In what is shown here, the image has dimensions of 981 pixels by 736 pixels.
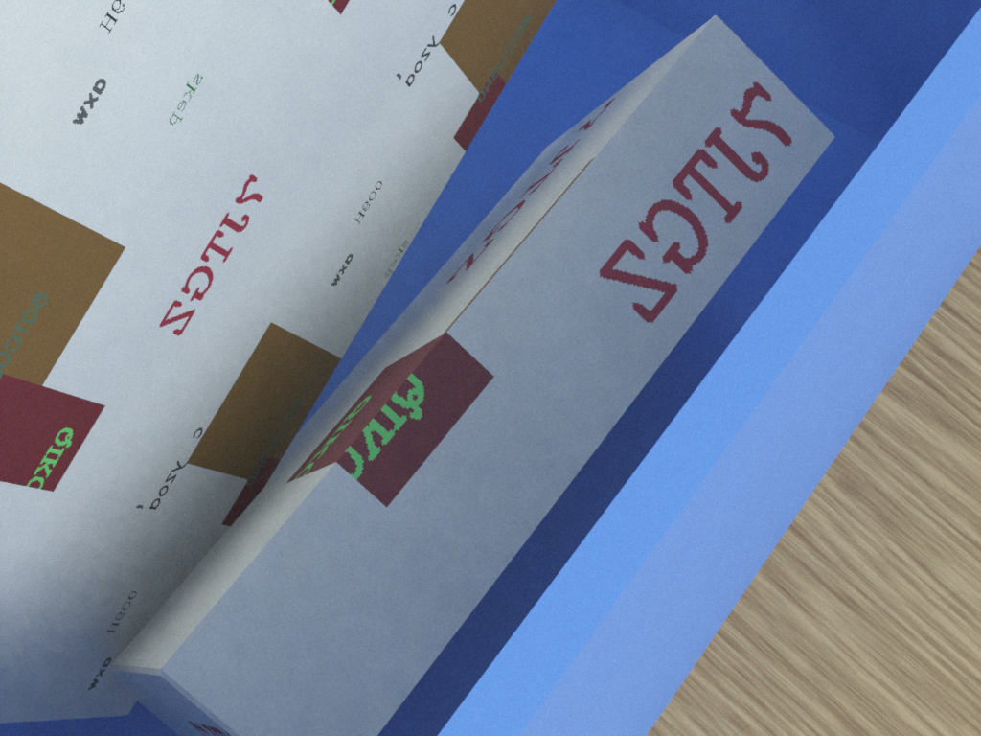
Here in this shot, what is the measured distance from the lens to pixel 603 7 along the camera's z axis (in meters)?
0.429

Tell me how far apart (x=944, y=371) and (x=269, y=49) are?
210 millimetres

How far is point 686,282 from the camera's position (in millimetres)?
291

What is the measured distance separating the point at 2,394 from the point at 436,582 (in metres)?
0.082

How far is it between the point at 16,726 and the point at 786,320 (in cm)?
22.3

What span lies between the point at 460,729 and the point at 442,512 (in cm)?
10.1

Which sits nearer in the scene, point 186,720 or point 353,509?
point 353,509

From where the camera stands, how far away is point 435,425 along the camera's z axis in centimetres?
26.7

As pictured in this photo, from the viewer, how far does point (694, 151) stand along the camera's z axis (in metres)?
0.297

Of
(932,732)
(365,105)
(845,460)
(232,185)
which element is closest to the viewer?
(232,185)

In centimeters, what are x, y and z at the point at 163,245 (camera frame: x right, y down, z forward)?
(-5.4, -2.0, 24.2)

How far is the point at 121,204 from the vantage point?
0.746ft

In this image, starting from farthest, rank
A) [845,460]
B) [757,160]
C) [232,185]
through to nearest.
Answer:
[845,460], [757,160], [232,185]

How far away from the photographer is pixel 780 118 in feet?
1.004

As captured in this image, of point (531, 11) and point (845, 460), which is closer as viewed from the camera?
point (531, 11)

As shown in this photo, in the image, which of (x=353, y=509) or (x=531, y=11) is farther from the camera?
(x=531, y=11)

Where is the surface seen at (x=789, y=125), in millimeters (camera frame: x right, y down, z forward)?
(62, -51, 307)

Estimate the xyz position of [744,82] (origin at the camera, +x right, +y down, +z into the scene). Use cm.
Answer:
(5.3, -5.9, 30.4)

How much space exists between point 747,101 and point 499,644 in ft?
0.442

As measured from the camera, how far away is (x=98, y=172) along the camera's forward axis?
8.62 inches

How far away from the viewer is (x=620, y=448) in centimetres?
36.3

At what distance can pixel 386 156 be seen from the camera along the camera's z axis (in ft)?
0.956

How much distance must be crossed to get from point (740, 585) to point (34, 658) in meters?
0.149
